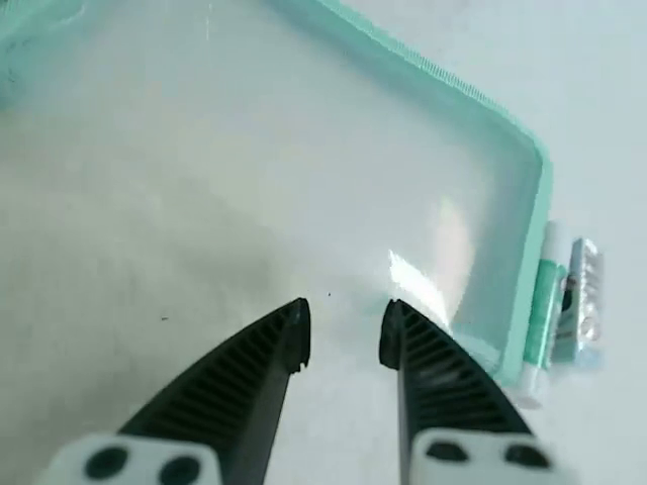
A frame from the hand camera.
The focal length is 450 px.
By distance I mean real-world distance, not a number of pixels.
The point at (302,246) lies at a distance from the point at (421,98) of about 11.3 centimeters.
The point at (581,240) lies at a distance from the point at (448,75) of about 12.0 centimeters.
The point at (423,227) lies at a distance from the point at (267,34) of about 12.1 centimeters.
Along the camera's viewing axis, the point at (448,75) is 25.9 centimeters out.
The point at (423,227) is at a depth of 22.4 centimeters.
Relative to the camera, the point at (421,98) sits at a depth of 24.9 centimeters.
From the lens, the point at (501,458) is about 7.4 centimeters away.
